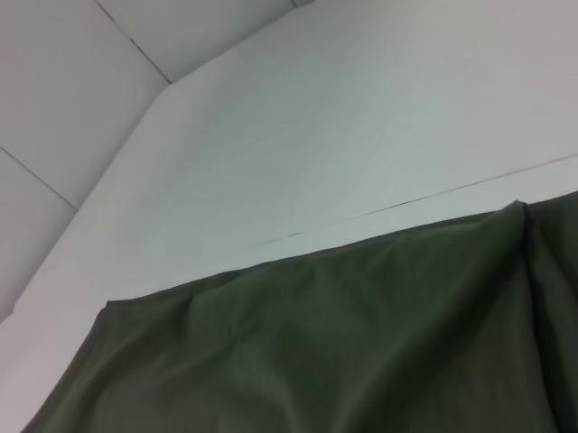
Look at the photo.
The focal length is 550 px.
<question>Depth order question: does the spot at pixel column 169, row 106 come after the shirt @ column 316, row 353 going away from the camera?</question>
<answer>yep</answer>
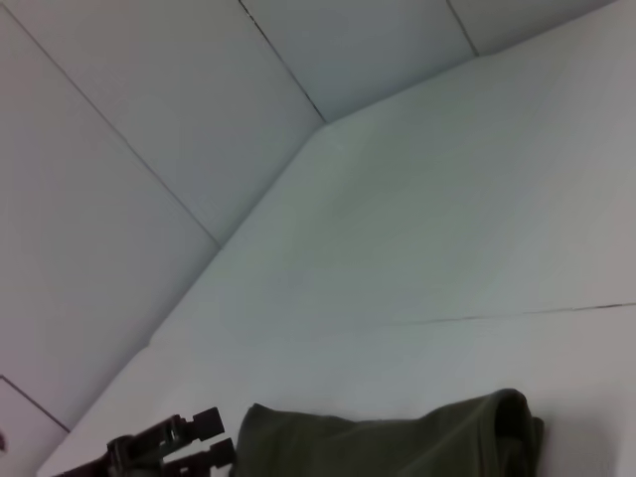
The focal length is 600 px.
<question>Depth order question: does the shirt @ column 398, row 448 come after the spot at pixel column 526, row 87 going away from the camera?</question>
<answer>nope</answer>
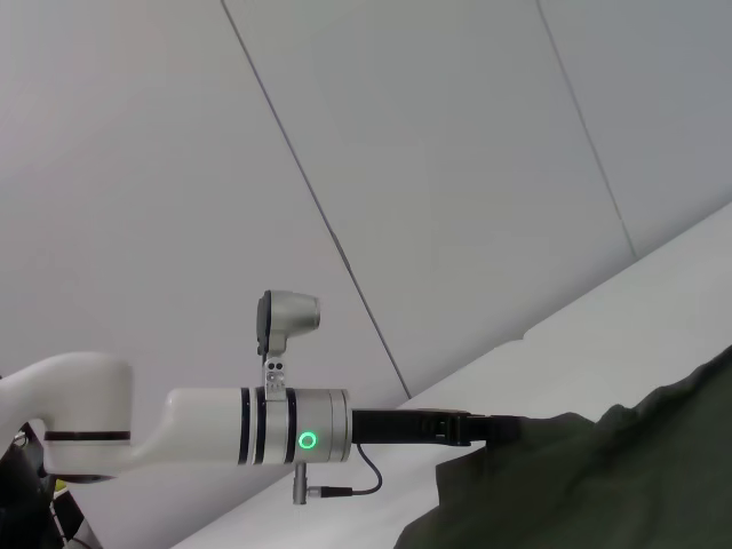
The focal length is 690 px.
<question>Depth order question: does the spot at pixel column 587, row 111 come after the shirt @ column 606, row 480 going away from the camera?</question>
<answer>yep</answer>
